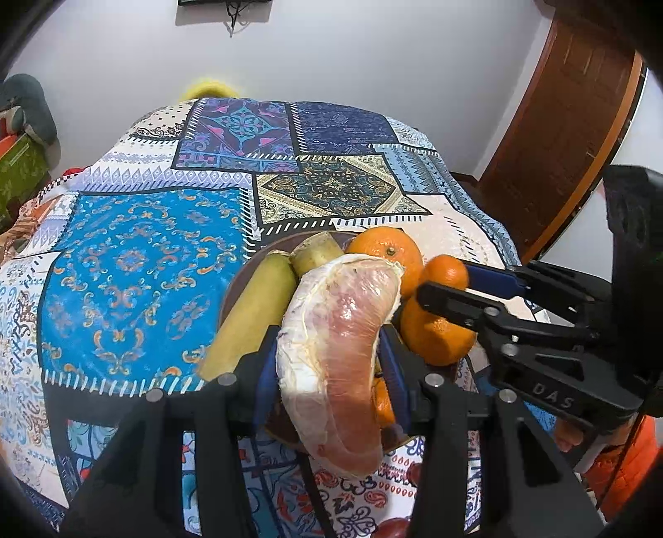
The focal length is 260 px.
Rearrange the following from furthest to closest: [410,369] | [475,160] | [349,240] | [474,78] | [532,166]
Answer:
1. [475,160]
2. [532,166]
3. [474,78]
4. [349,240]
5. [410,369]

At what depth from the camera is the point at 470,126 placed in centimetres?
151.3

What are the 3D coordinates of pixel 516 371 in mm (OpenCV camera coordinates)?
(69, 39, 71)

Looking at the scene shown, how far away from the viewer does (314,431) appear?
0.09 m

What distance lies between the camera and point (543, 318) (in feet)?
0.94

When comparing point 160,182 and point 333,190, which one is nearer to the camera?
point 160,182

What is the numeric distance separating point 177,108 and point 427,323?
520mm

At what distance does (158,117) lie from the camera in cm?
30.9

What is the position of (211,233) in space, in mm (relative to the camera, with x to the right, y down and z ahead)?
(-124, -35, 240)

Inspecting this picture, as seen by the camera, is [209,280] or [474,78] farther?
[474,78]

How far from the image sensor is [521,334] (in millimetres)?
85

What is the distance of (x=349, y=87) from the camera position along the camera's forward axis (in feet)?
3.58

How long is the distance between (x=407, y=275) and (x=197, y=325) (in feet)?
0.54

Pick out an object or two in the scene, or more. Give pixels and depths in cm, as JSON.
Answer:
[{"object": "patterned tablecloth", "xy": [141, 282], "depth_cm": 17.7}]

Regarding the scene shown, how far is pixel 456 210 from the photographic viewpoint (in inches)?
16.33

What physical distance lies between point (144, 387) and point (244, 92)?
4.116 ft

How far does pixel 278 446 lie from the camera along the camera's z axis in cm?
13.8

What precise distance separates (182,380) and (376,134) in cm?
52.4
